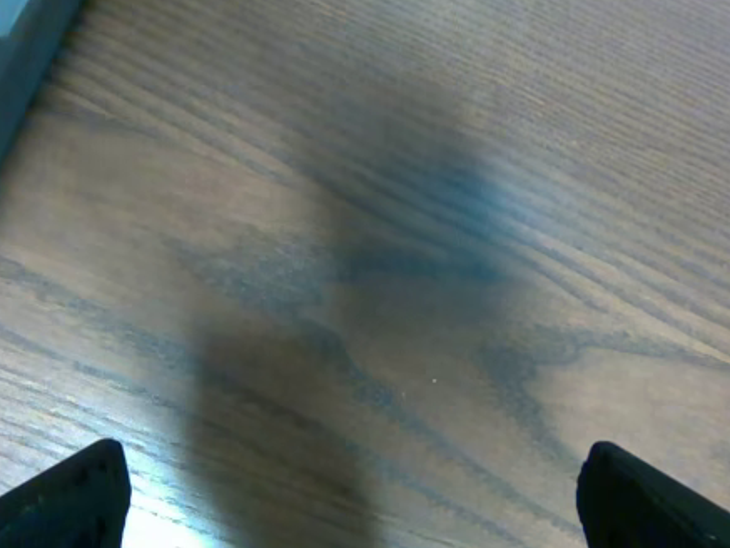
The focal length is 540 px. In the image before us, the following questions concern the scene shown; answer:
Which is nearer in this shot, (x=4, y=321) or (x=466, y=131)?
(x=4, y=321)

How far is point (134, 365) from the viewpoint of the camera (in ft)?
0.582

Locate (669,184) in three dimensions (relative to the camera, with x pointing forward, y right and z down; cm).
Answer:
(23.2, 12.8, -3.8)

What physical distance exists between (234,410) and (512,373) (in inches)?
3.96

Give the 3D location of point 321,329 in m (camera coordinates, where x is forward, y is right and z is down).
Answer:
(0.191, -0.016, 0.020)

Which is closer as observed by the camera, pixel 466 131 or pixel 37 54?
pixel 37 54

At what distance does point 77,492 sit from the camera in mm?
81

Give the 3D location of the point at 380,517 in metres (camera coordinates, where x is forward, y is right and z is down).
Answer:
(0.182, 0.005, 0.082)

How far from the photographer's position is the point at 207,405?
179mm

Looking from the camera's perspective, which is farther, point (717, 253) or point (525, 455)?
point (717, 253)

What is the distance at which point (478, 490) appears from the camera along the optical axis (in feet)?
0.624

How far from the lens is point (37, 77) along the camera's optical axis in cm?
18.7

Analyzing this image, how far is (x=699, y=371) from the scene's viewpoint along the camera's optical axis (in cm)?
21.6

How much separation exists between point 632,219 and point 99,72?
21.6 cm

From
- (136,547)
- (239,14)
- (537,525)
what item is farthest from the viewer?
(239,14)

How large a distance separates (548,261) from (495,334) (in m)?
0.038

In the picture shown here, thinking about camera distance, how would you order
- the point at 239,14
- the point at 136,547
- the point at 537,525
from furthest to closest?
the point at 239,14 > the point at 537,525 > the point at 136,547

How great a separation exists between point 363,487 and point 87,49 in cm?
18.7

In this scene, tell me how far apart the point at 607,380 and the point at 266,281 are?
13.4 cm

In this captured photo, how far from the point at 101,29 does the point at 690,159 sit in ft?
0.808

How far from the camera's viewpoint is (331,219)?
20.1cm

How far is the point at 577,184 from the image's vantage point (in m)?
0.224

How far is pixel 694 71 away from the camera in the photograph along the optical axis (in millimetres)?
248
